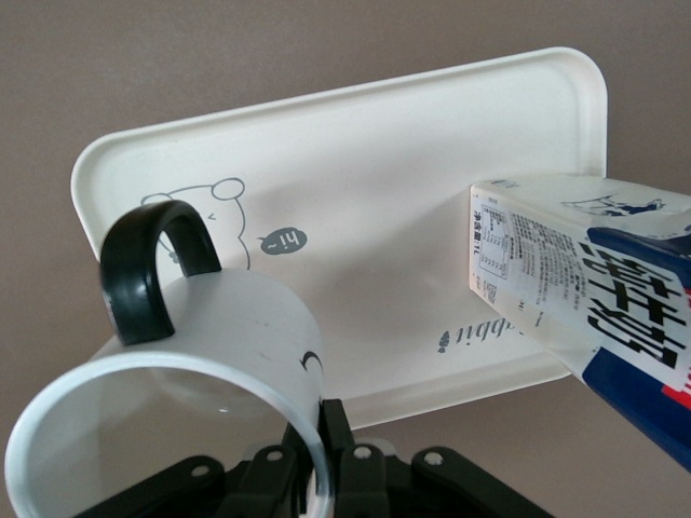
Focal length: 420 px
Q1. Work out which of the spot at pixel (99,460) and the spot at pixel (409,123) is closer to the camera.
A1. the spot at pixel (99,460)

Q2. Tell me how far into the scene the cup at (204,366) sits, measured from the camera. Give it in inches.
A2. 4.4 in

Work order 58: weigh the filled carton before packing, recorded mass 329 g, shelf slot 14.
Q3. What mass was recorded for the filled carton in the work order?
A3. The recorded mass was 329 g.

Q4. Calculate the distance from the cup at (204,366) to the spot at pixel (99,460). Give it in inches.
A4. 3.0 in

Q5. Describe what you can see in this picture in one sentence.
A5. A black gripper is at the rim of a white mug with a black handle, beside a pale rectangular tray with a cartoon drawing and a printed carton, all on a brown surface.

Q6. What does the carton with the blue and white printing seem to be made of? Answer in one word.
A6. Cardboard

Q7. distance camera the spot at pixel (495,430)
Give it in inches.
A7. 12.8 in

